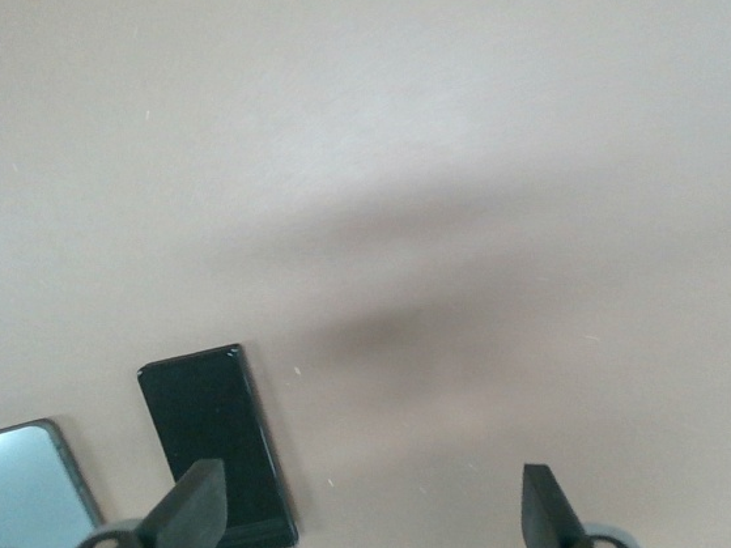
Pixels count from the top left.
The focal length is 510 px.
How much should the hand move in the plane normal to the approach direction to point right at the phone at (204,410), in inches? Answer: left: 5.2 in, down: 1.8 in
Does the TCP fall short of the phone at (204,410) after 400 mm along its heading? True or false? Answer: false
